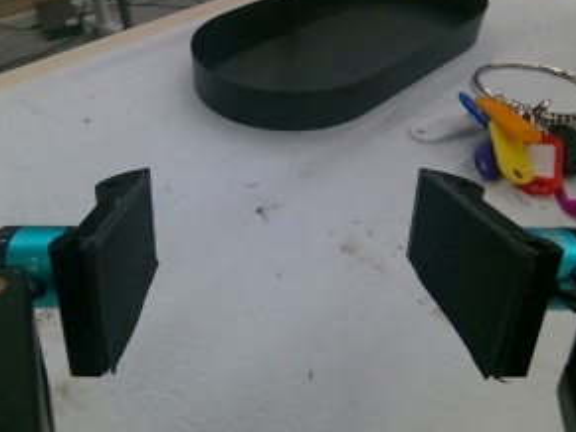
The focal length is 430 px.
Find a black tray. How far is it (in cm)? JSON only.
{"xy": [311, 54], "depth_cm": 37.5}
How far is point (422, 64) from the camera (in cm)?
32.5
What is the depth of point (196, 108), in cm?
31.9
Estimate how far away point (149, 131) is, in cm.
29.8
